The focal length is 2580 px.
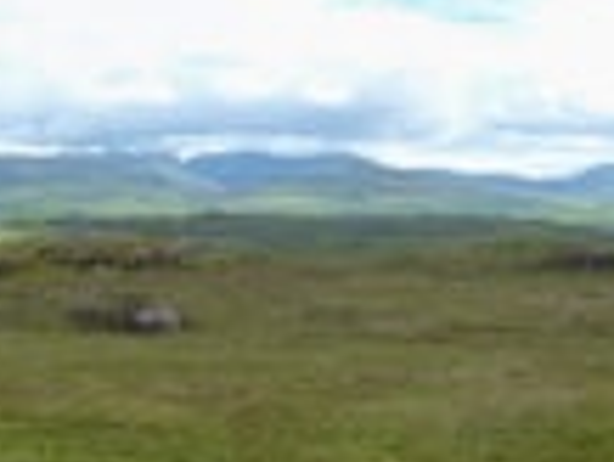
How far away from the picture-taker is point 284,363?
74.5 m

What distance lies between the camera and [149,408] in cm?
6260

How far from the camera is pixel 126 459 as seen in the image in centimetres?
5377

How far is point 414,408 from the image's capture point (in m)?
61.6

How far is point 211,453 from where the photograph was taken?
54.5 metres

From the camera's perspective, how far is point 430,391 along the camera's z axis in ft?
214
